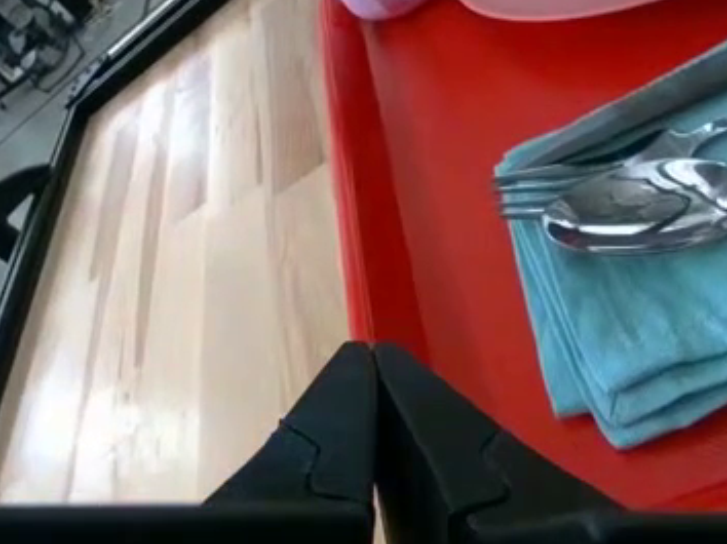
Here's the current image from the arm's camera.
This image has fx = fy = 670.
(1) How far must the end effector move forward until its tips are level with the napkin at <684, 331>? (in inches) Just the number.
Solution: 2.4
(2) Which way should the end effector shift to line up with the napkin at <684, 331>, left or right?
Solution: right
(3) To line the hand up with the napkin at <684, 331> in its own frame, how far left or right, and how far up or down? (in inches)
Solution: right: 3.4, down: 0.8
